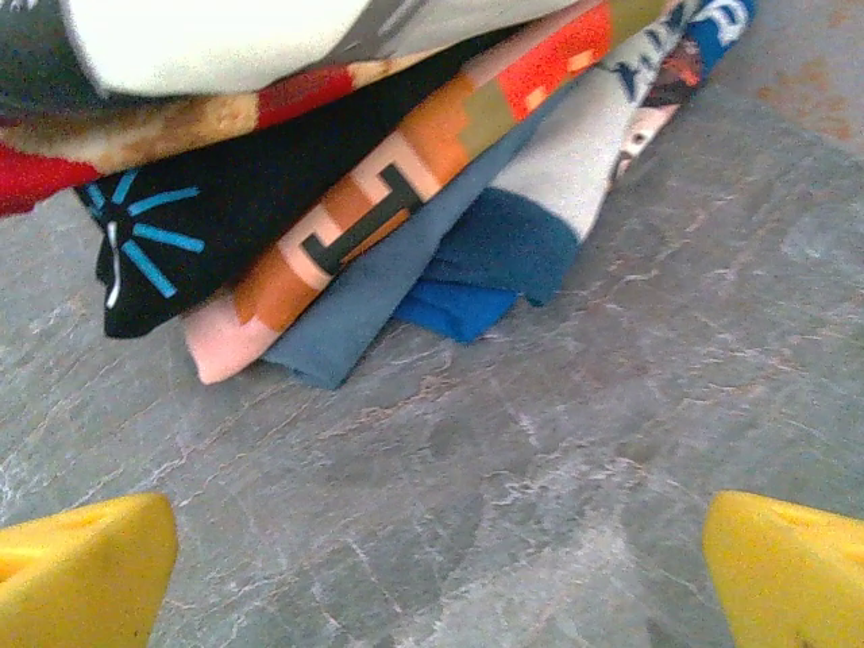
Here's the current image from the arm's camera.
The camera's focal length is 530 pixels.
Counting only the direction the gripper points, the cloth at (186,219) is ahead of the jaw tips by 3.6 inches.
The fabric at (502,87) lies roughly 5.3 inches from the fingertips.
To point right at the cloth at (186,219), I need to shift 3.1 inches left and 1.2 inches up.
